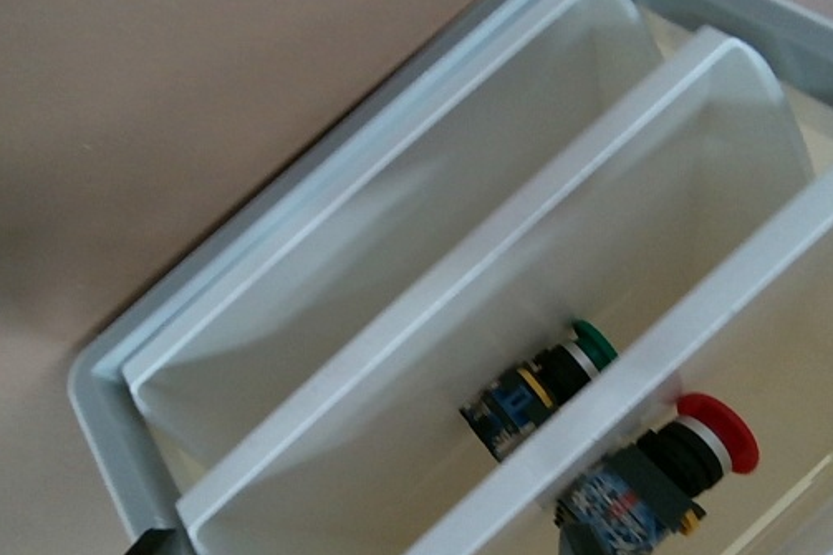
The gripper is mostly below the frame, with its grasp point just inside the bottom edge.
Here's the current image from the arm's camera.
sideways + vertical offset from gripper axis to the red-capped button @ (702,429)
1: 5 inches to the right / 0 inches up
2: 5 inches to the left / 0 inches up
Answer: 1
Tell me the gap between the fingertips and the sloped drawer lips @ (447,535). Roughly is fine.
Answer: 1 inch
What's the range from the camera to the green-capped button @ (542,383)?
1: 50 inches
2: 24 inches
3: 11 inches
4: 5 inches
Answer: 3
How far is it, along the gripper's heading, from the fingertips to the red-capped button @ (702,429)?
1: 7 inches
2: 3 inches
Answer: 2
